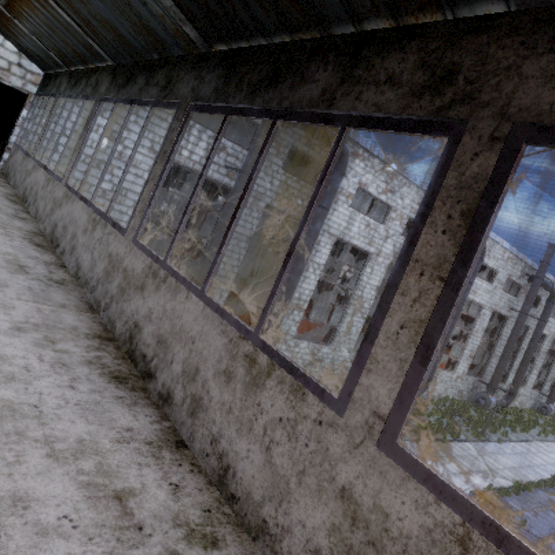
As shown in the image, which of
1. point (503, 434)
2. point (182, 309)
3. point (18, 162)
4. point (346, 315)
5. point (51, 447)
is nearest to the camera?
point (51, 447)

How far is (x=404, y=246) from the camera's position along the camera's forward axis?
2145mm

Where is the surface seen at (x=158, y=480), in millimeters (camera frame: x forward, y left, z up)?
(2529, 651, -1079)

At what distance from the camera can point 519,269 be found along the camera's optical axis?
3298 cm

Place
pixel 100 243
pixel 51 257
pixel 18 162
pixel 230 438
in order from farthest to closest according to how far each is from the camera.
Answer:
pixel 18 162 > pixel 51 257 > pixel 100 243 > pixel 230 438

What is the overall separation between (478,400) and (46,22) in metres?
34.3

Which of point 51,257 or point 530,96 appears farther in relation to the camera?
point 51,257

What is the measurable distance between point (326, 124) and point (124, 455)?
7.55 feet

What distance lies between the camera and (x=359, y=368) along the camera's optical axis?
2.19 meters

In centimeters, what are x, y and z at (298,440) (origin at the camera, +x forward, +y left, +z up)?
(235, -10, -80)

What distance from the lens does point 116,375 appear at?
3.42 metres

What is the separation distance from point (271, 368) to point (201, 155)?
43.8 feet

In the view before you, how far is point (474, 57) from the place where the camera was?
2.07 m

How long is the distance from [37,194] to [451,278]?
7.92 metres

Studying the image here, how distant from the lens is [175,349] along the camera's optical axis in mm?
3337

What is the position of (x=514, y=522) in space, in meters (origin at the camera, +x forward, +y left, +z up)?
(16.63, -8.10, -8.25)

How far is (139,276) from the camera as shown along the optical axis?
4.05 meters

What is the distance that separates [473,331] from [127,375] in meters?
31.7

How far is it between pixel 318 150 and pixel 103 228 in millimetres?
14144

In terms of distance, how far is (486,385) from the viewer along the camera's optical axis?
111 ft

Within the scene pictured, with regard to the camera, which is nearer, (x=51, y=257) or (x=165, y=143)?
(x=165, y=143)

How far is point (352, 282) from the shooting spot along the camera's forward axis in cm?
2344
